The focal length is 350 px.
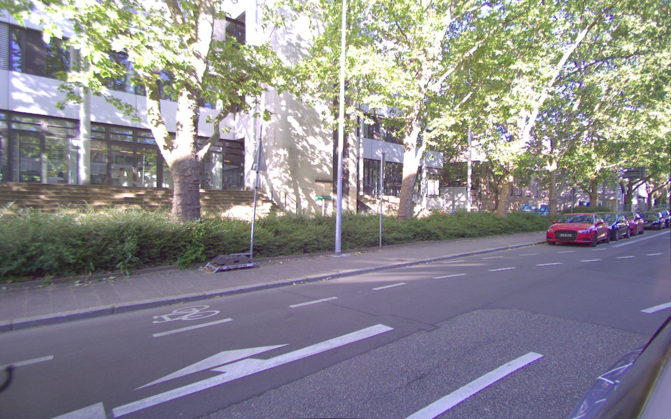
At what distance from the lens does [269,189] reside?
19151mm

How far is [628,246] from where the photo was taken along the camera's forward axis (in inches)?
549

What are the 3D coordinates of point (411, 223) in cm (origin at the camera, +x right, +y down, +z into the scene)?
(316, 67, 1367)

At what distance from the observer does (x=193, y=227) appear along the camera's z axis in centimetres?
805

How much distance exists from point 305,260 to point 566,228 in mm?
12158

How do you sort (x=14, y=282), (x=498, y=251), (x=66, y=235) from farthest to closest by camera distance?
1. (x=498, y=251)
2. (x=66, y=235)
3. (x=14, y=282)

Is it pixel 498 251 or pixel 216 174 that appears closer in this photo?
pixel 498 251

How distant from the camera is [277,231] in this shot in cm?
1052

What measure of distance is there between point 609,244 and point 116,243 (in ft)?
59.2

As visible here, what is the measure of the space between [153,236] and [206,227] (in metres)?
1.25

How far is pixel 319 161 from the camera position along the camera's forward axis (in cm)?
2045

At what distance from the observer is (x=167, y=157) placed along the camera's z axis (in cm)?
856

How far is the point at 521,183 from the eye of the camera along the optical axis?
163 ft

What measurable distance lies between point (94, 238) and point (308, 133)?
14.1m

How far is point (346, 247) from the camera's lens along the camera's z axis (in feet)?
36.4

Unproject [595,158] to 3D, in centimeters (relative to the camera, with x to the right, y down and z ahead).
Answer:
(2335, -399, 3065)

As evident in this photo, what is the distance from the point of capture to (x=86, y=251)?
6708mm

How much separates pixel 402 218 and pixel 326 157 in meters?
8.06

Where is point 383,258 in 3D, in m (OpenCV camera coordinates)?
(1.54, 1.49, 10.11)

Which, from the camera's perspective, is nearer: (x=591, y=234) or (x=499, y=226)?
(x=591, y=234)

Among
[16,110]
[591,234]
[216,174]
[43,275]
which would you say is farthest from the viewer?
[216,174]

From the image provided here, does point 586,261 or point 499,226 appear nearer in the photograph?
point 586,261

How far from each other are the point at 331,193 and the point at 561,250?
39.5ft
